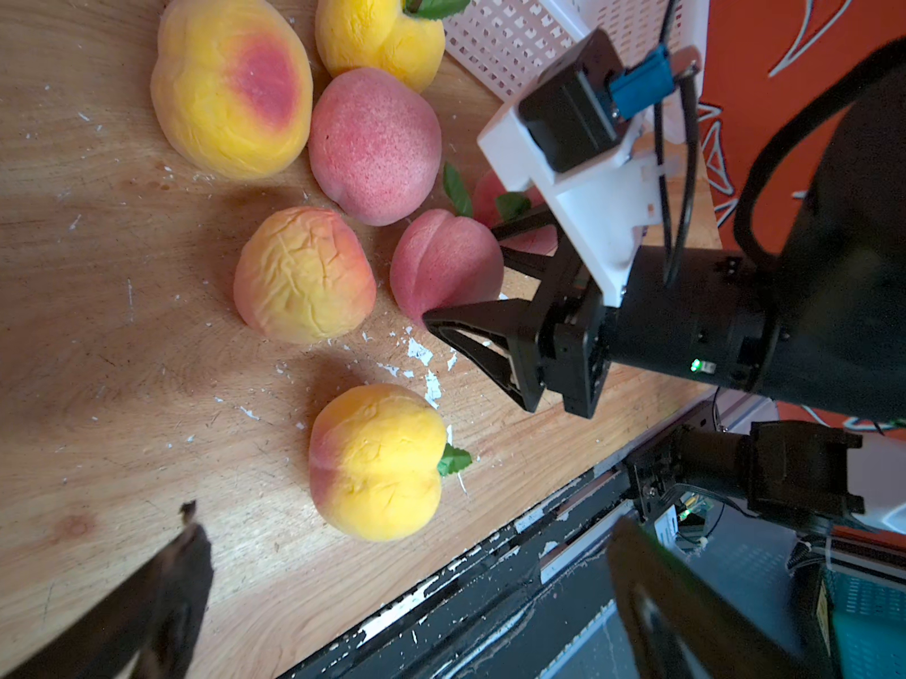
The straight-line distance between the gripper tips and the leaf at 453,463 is 13 centimetres.
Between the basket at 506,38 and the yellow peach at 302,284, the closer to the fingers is the yellow peach.
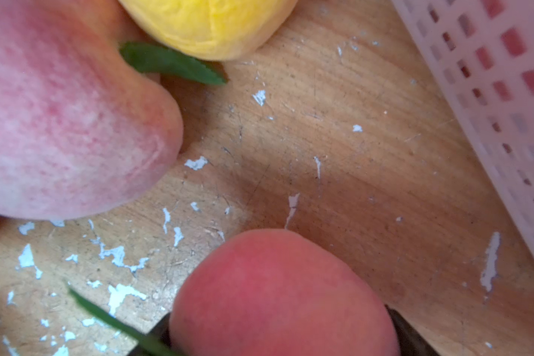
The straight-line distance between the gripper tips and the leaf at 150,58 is 10 centimetres.
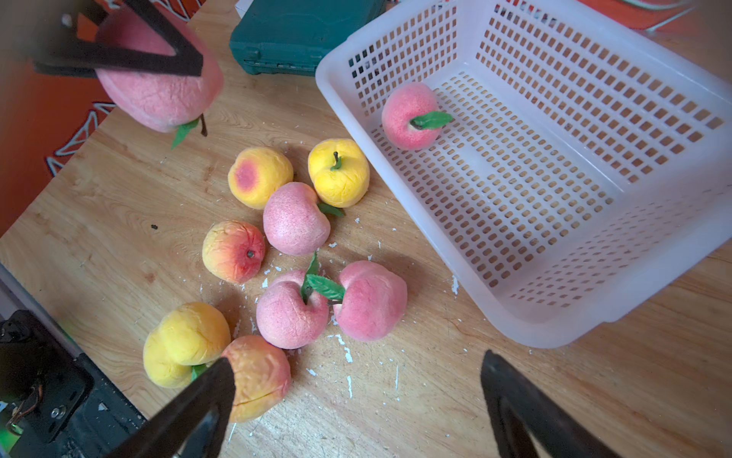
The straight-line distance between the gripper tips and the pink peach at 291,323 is 17 centimetres.
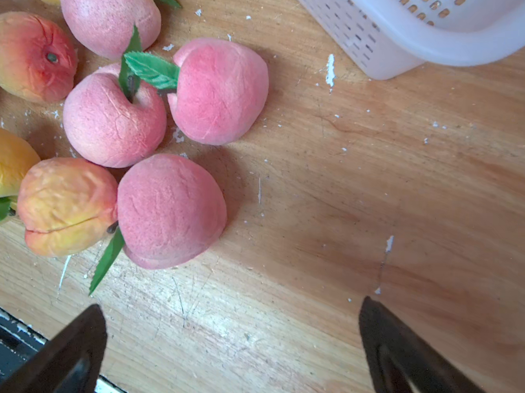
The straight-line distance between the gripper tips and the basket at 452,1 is 28 centimetres.
